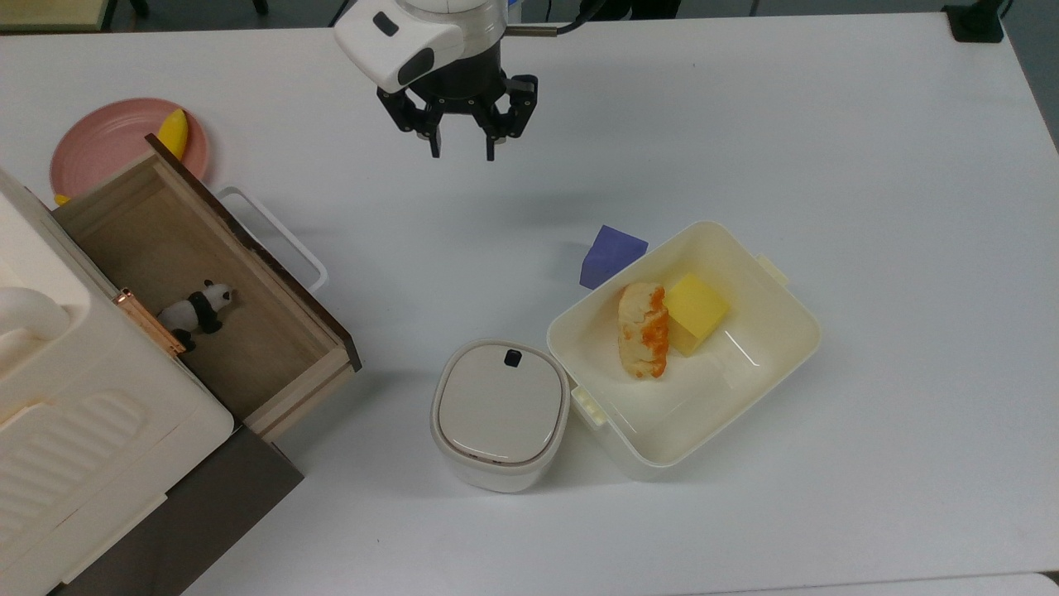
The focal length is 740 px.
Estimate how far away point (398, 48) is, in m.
0.510
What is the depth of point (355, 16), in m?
0.521
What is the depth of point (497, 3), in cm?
51.8
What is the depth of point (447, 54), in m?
0.529
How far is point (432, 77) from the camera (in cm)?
57.8
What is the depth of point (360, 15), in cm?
52.0
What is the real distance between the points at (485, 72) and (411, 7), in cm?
9.2
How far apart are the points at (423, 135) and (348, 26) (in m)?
0.182
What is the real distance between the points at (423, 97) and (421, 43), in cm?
13.0
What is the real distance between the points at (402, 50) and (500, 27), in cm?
8.1
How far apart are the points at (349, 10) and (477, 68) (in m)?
0.104
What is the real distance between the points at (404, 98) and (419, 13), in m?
0.161
